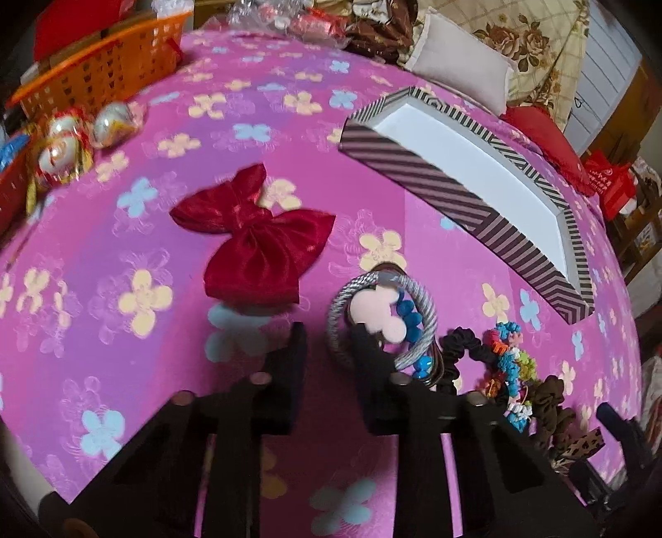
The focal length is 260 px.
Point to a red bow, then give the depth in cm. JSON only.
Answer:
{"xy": [257, 240], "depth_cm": 13.2}

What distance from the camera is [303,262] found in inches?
5.49

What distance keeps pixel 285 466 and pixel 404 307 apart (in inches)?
4.35

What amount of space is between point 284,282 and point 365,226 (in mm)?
88

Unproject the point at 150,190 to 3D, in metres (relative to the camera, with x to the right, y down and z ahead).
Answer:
(-0.139, -0.063, 0.158)

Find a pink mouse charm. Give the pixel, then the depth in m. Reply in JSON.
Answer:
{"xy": [379, 313], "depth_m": 0.133}

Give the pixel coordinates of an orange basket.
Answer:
[95, 75]

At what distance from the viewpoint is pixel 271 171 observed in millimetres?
190

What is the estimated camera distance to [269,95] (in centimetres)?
25.5

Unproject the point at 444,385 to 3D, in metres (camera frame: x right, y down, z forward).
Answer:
(0.069, 0.068, 0.129)

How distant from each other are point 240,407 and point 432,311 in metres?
0.115

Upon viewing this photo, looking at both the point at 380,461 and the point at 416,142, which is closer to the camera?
the point at 380,461

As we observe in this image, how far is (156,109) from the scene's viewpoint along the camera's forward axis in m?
0.209

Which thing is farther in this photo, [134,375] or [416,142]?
[416,142]

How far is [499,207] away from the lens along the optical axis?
24.5 cm

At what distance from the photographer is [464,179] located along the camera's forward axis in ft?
0.823

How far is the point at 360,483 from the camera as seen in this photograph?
99 millimetres

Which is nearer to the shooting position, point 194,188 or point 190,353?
point 190,353

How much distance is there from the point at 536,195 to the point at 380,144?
0.322 metres

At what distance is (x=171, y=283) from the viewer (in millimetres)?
130
